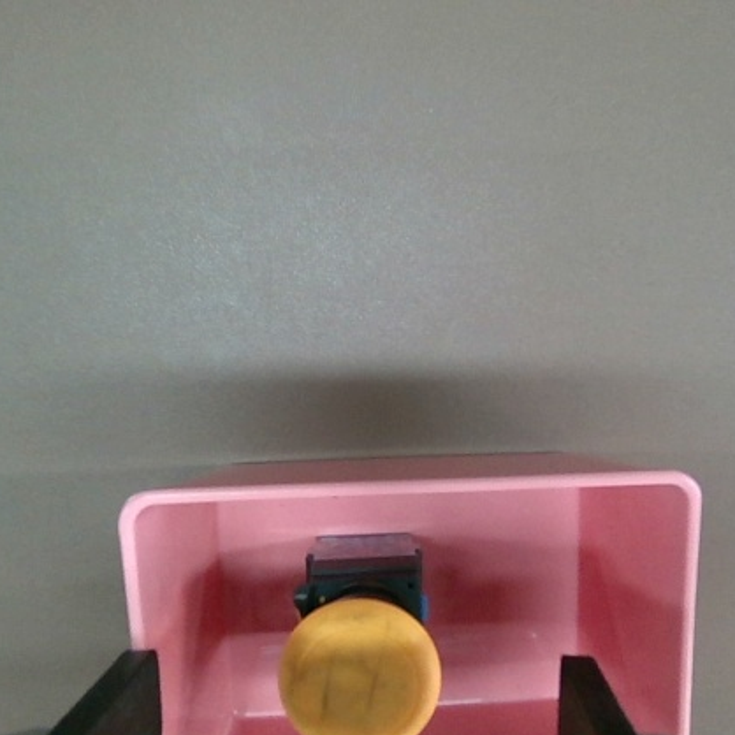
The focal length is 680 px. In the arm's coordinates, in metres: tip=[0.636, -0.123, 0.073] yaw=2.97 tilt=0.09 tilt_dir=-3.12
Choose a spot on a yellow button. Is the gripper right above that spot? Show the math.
Yellow button: pixel (361, 667)
Spot straight below the gripper: (365, 672)
Offset right in the picture ≈ -0.001 m
Offset up in the picture ≈ 0.005 m
Picture right, in the arm's axes = (cos(yaw), sin(yaw)) = (cos(2.97), sin(2.97)) = (-0.985, 0.171)
Picture up, in the arm's axes = (-sin(yaw), cos(yaw)) = (-0.171, -0.985)
Move = offset right * picture right + offset up * picture up = -0.001 * (-0.985, 0.171) + 0.005 * (-0.171, -0.985) = (0.000, -0.005) m
Goal = tip + move = (0.636, -0.123) + (0.000, -0.005) = (0.636, -0.128) m
Distance to move = sqrt(0.000^2 + (-0.005)^2) = 0.005 m
Lined up (within 0.02 m)? 0.005 < 0.02, so yes
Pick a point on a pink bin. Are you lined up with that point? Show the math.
Pink bin: pixel (560, 554)
Spot straight below the gripper: (365, 672)
Offset right in the picture ≈ 0.074 m
Offset up in the picture ≈ 0.003 m
Picture right, in the arm's axes = (cos(yaw), sin(yaw)) = (cos(2.97), sin(2.97)) = (-0.985, 0.171)
Picture up, in the arm's axes = (-sin(yaw), cos(yaw)) = (-0.171, -0.985)
Move = offset right * picture right + offset up * picture up = 0.074 * (-0.985, 0.171) + 0.003 * (-0.171, -0.985) = (-0.073, 0.010) m
Goal = tip + move = (0.636, -0.123) + (-0.073, 0.010) = (0.563, -0.113) m
Distance to move = sqrt((-0.073)^2 + 0.010^2) = 0.074 m
Lined up (within 0.02 m)? 0.074 >= 0.02, so no
